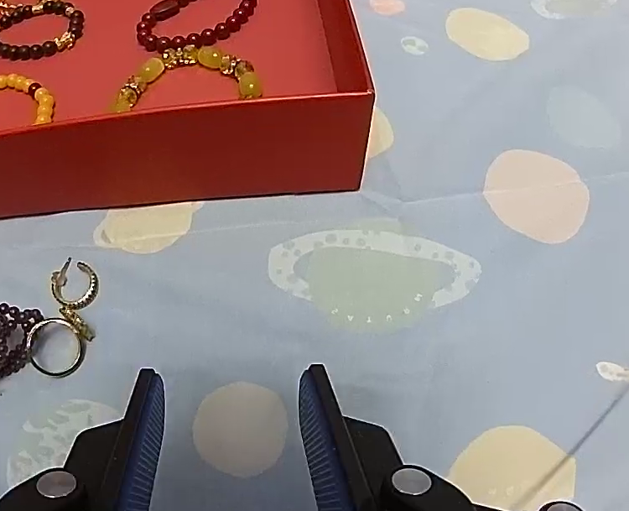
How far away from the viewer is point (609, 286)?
177 millimetres

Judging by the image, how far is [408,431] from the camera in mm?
153

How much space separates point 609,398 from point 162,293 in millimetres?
162

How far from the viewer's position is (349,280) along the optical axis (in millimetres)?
178

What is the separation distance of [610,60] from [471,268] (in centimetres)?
17.2

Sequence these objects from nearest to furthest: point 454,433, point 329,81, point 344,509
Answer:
point 344,509
point 454,433
point 329,81

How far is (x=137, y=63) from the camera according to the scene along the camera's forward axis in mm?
237

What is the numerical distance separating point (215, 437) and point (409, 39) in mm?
204

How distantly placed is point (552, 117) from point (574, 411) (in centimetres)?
13.3

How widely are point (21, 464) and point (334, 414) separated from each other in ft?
0.368

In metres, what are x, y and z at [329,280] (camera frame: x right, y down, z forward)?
(0.005, 0.009, 0.178)

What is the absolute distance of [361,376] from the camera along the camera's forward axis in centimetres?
16.2

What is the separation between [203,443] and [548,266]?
13.6 cm

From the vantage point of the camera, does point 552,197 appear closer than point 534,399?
No

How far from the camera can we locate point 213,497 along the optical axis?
0.465 ft

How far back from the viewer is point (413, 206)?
0.193m

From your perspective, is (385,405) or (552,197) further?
(552,197)

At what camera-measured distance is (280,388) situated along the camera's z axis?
0.159 meters

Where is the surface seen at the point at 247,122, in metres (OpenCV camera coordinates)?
(-0.020, -0.042, 0.159)

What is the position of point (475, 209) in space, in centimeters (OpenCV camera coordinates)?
(6.2, -1.7, 19.3)

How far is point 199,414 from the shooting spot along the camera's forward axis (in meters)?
0.155

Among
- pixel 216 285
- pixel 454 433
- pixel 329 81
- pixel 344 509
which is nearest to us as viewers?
pixel 344 509

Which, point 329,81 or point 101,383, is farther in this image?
point 329,81
